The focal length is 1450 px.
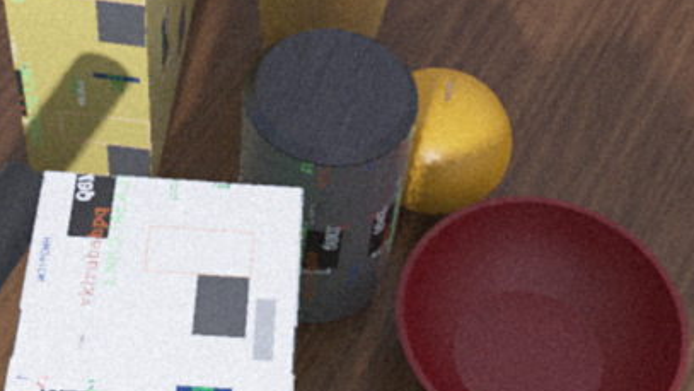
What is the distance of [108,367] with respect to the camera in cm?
36.9

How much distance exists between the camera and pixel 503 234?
632 mm

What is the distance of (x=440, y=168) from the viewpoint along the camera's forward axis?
0.62 m

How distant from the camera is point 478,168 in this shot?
2.036ft

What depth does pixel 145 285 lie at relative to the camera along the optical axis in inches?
15.10

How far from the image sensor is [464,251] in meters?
0.63

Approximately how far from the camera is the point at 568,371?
0.61 metres
